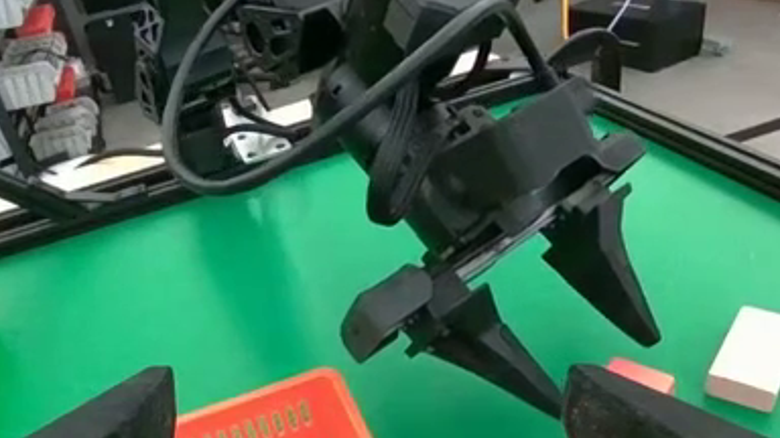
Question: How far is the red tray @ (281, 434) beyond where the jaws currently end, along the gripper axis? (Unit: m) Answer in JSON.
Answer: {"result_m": 0.179}

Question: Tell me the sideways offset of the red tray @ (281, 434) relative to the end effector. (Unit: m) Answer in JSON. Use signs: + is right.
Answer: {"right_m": -0.021}

